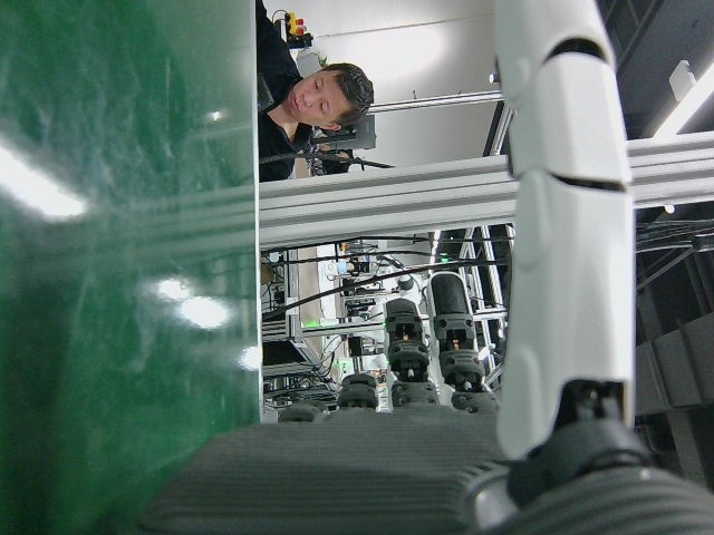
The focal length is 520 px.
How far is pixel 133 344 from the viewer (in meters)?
0.146

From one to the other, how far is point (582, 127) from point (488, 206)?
39.9cm

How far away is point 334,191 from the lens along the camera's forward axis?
18.21 inches

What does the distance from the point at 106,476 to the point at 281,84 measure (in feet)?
5.062

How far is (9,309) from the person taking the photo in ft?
0.317

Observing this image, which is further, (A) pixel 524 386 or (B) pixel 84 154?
(B) pixel 84 154

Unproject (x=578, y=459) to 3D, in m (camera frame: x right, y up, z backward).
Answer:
(0.027, -0.023, -0.062)

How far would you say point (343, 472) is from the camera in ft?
0.254

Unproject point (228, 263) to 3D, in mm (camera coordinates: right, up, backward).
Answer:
(-64, 4, -256)

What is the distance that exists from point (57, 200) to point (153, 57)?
9.1cm

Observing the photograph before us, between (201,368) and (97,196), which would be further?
(201,368)

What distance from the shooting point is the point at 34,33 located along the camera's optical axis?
4.37 inches

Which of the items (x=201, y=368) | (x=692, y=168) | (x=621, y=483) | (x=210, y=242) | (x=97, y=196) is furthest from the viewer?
(x=692, y=168)

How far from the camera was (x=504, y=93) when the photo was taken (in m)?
0.086

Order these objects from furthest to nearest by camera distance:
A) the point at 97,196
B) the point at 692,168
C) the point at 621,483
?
the point at 692,168
the point at 97,196
the point at 621,483

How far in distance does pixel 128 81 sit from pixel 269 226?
29.8 centimetres

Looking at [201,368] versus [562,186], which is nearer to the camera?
[562,186]

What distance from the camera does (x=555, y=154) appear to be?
0.072 metres

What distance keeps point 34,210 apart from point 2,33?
35mm

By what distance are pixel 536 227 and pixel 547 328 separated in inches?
0.55

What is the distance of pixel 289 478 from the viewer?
77 millimetres

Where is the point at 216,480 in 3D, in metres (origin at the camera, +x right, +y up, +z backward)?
(-0.021, -0.031, -0.077)

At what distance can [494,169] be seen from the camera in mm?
465
